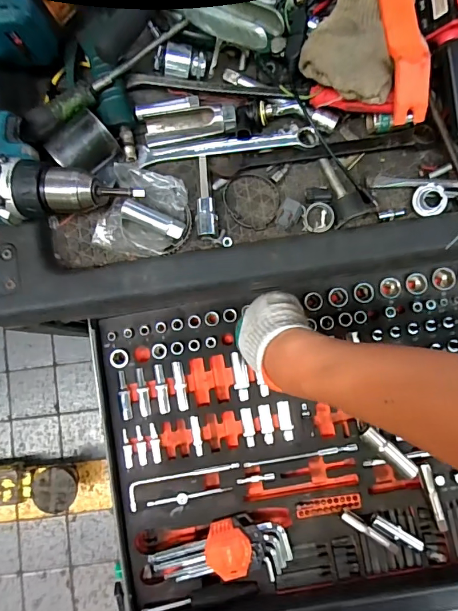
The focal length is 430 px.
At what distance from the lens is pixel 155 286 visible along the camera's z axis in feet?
1.331

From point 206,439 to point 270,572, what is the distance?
17.6cm

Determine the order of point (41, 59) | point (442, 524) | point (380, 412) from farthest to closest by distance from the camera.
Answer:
point (442, 524)
point (41, 59)
point (380, 412)

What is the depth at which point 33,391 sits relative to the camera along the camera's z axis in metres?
1.358

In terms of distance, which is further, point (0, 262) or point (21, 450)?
point (21, 450)

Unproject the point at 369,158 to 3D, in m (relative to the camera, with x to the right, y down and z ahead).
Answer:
(0.145, -0.152, 0.441)

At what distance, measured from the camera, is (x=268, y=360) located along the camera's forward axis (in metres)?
0.431

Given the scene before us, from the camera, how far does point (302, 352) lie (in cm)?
38.7

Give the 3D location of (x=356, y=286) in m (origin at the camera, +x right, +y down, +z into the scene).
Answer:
(0.169, -0.025, 0.567)

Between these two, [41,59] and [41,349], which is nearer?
[41,59]

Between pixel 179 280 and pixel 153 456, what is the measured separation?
273mm

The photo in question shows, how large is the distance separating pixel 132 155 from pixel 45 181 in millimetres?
100

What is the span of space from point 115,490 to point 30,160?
40.3 centimetres

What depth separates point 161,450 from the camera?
0.560 metres

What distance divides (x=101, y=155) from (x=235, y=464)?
40.5 centimetres

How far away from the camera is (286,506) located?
0.548 metres

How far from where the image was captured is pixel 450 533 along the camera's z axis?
1.768 feet

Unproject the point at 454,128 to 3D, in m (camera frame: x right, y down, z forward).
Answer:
(0.208, -0.164, 0.395)

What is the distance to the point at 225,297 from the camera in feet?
1.866

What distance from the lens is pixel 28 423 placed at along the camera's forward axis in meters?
1.342

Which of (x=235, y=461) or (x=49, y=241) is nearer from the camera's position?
(x=49, y=241)

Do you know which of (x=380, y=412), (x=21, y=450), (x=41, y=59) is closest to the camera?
(x=380, y=412)

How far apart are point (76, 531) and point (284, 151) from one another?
4.286 feet
